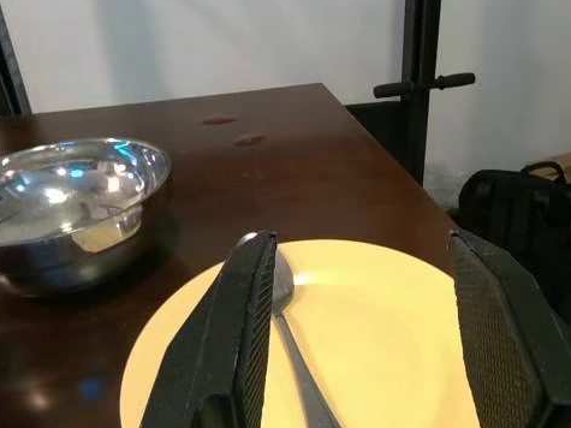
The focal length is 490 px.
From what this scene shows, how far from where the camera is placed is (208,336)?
76 mm

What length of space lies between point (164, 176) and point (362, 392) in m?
0.20

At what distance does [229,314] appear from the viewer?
3.11 inches

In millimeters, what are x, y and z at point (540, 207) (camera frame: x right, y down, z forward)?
(563, -15, 1049)

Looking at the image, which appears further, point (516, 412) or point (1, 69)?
point (1, 69)

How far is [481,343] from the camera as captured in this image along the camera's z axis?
0.09 metres

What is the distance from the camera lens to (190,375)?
2.79 inches

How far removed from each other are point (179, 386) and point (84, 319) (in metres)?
0.28

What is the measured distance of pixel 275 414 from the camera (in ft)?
0.81

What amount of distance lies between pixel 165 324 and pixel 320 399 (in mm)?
110

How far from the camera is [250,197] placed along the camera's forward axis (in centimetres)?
45.6

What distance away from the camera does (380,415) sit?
0.795 ft

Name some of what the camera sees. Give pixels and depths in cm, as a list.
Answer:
- spoon (296,363): 27.1 cm

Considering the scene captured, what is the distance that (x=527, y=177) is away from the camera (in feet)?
3.52

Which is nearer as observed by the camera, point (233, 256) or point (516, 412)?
point (516, 412)

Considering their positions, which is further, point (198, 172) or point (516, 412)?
point (198, 172)

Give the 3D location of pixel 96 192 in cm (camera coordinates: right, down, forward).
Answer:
(-15.5, -1.8, 40.9)
